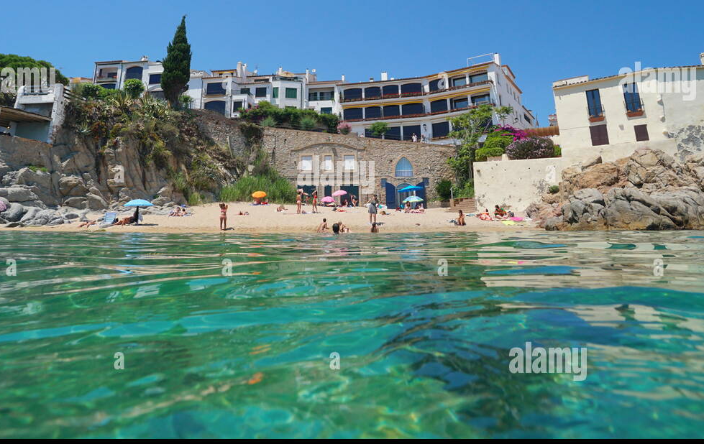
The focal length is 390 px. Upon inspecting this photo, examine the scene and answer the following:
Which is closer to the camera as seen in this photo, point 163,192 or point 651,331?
point 651,331

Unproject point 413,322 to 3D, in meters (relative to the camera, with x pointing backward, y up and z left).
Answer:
(-2.93, -0.74, -0.45)

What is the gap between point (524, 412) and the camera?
1.69m

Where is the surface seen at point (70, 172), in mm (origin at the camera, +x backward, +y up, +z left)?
(-22971, 3089, 17358)

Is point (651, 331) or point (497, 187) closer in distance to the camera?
point (651, 331)

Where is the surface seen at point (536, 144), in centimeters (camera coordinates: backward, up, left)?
(-2498, 500, -1167)

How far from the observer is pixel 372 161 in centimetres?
3531

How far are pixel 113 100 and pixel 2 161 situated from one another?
8023 millimetres

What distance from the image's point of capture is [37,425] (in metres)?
1.47

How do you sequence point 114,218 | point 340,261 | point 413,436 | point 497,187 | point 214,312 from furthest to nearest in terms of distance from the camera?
point 497,187 > point 114,218 > point 340,261 > point 214,312 > point 413,436

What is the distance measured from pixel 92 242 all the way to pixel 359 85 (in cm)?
4762

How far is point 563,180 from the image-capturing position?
2239 centimetres

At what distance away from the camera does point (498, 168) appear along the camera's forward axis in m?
24.1

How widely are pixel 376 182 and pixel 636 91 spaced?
1926 centimetres

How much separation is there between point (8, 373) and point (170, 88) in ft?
113

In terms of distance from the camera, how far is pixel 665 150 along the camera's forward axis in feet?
72.2

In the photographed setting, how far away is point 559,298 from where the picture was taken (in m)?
3.59

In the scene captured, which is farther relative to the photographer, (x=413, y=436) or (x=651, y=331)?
(x=651, y=331)

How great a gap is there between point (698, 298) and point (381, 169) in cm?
3253

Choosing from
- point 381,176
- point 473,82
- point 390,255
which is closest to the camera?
point 390,255

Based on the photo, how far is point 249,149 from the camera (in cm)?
3251

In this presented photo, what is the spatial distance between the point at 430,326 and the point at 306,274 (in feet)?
8.08

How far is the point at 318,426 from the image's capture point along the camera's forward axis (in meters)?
1.55
